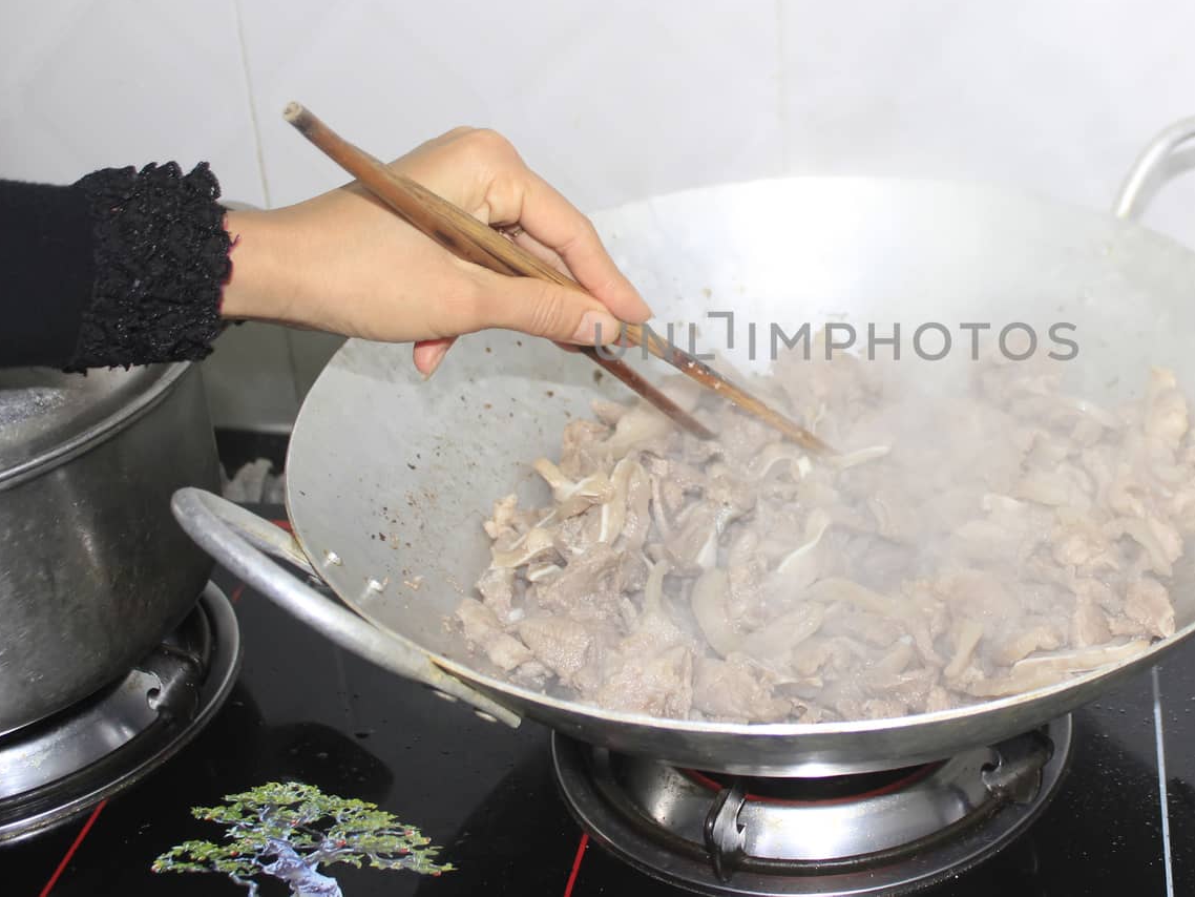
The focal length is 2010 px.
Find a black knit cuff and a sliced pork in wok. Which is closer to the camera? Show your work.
Black knit cuff: pixel (152, 266), depth: about 68.2 cm
Sliced pork in wok: pixel (846, 549), depth: about 81.7 cm
Depths: 68.2 < 81.7
Closer: black knit cuff
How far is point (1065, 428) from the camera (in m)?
0.863
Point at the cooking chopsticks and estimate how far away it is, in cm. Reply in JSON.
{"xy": [532, 266], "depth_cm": 73.5}
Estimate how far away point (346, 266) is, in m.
0.708
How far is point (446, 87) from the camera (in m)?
1.058
